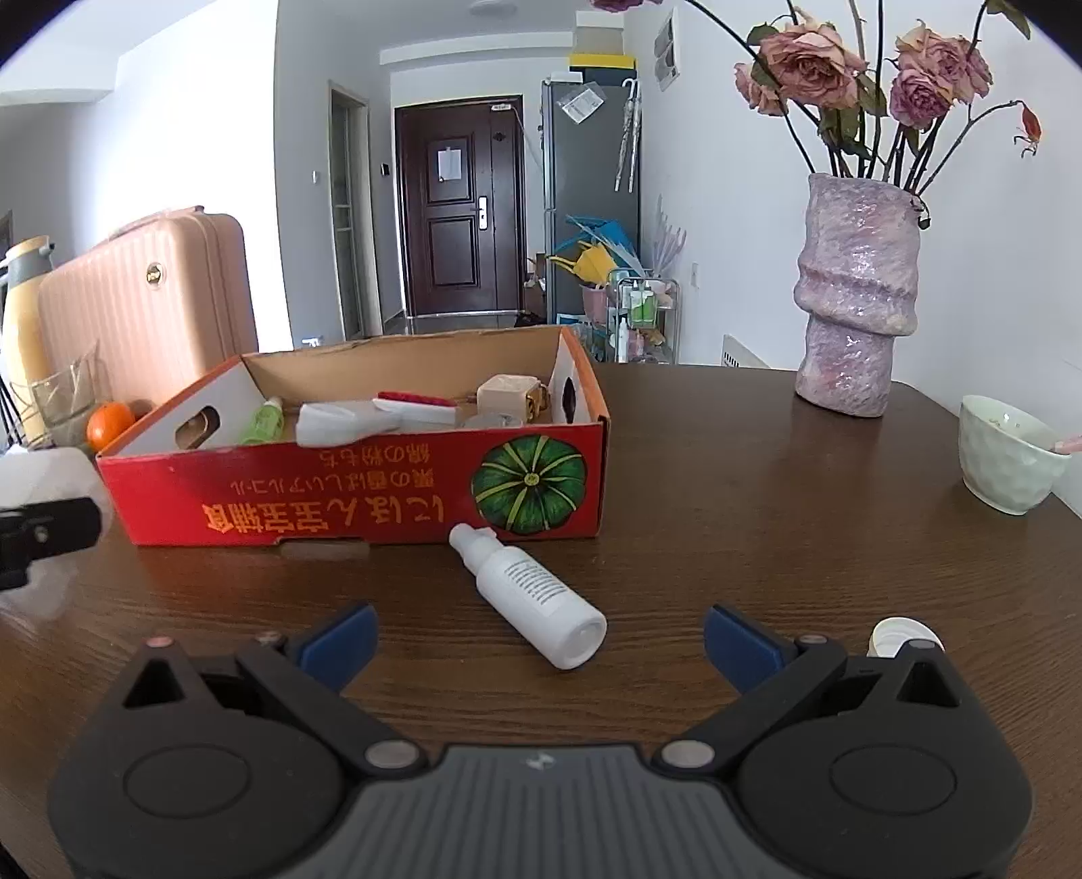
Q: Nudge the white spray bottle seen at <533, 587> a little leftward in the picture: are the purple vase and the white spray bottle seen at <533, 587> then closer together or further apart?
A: further apart
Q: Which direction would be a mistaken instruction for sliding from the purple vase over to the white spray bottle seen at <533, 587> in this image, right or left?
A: right
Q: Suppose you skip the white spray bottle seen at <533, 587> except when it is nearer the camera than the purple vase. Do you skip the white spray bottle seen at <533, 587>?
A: no
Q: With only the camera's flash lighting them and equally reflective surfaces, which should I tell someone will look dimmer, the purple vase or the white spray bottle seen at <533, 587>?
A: the purple vase
